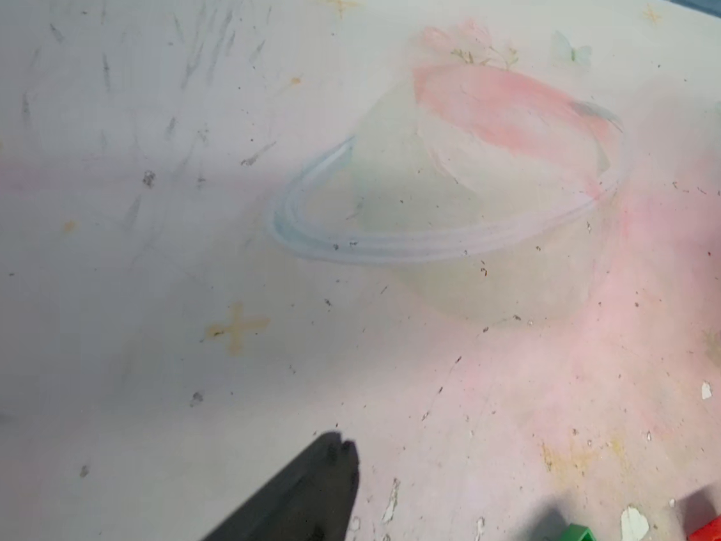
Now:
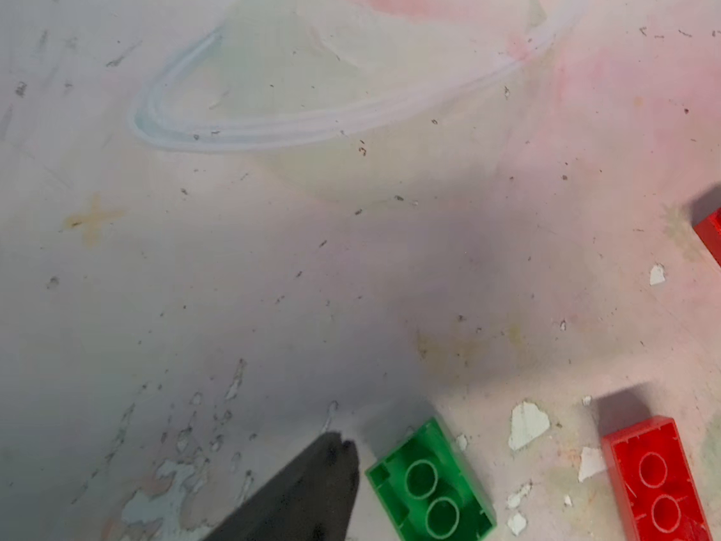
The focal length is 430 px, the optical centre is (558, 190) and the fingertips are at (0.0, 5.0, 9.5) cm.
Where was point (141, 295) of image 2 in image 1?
[291, 413]
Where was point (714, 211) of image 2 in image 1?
out of view
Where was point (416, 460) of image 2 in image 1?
out of view
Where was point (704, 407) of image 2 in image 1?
out of view
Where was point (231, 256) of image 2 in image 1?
[377, 371]
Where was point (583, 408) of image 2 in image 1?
[671, 510]
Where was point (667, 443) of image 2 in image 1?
out of view
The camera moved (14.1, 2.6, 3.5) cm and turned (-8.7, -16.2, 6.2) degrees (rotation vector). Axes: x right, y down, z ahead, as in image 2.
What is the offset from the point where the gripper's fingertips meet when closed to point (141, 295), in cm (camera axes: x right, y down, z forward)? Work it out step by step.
Match in image 1: (291, 413)
Lens distortion: small
Without the rotation = (291, 413) rotated by (8.7, 16.2, -6.2) degrees = (465, 333)
Disparity in x = 465 - 141 = 324 px
Pixels from centre = 465 - 558 = -93 px
Depth = (focal length * move right - pixels from centre * move ahead) / disparity = (430 * 14.1 - (-93) * 3.5) / 324 = (6063 - (-325.5)) / 324 = 6388.5 / 324 = 19.7 cm
Right of the camera ≈ -19.1 cm
Down from the camera ≈ 4.4 cm
From the fingertips = (right, down, depth) - fingertips = (-19.1, 4.4, 19.7) - (0.0, 5.0, 9.5) = (-19.1, -0.6, 10.2) cm
Between the fingers? no
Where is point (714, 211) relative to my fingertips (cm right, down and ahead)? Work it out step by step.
Match in image 1: out of view, so can't triangulate
Estimated depth ≈ 23.7 cm
Right of the camera = (x - centre x) * depth / focal length = (714 - 558) * 23.7 / 430 = 8.6 cm
Down from the camera = (y - centre y) * depth / focal length = (211 - 190) * 23.7 / 430 = 1.2 cm
From the fingertips = (right, down, depth) - fingertips = (8.6, 1.2, 23.7) - (0.0, 5.0, 9.5) = (8.6, -3.8, 14.2) cm
Between the fingers? no
